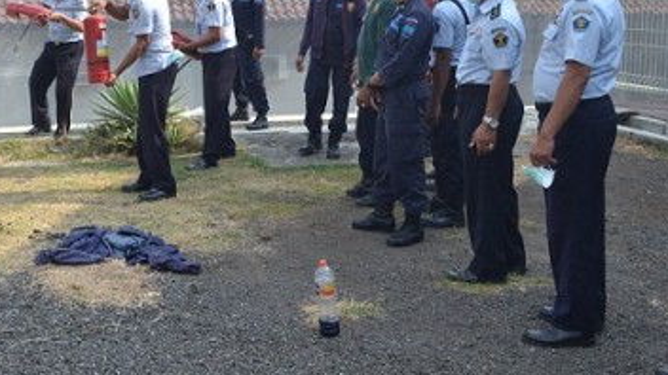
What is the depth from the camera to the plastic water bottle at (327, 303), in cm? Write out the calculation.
Edge pixels: (324, 259), (329, 337)
Physical span across the line of sight: about 37.0 cm
Span in the image = sqrt((329 - 324)^2 + (337 - 259)^2) = 78 px
Focal length: about 940 px
Depth = focal length * physical span / span in the image = 940 * 37.0 / 78 = 445.9 cm
